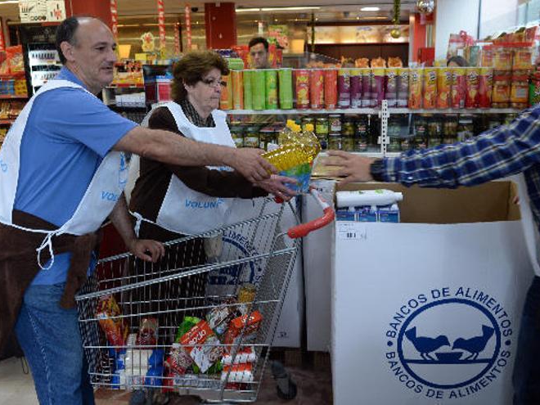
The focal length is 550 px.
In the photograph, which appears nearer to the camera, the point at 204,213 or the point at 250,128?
the point at 204,213

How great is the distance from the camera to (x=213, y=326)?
2246 mm

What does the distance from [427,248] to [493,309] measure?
37 cm

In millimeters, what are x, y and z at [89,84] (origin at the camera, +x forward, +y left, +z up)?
(2053, 657, 430)

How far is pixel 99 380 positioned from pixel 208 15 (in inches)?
635

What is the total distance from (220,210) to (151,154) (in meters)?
0.98

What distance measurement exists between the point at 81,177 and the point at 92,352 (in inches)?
27.7

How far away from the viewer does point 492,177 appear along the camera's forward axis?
165 centimetres

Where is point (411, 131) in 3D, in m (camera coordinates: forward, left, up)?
(4.10, -1.07, 0.54)

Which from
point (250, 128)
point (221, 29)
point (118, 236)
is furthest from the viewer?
point (221, 29)

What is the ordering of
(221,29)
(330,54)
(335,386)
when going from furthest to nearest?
(330,54)
(221,29)
(335,386)

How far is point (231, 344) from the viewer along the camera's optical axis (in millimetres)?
2128

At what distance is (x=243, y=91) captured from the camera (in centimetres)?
411

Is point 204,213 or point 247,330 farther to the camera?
point 204,213

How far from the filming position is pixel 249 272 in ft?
10.3

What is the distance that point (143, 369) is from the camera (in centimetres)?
215

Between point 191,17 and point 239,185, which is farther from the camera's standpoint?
point 191,17

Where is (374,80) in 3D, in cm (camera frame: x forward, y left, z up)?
(396, -76, 89)

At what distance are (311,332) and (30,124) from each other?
6.40ft

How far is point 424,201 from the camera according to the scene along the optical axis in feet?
8.67

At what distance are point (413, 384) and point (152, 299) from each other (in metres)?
1.29

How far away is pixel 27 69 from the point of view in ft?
25.1

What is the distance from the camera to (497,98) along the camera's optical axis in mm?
3857
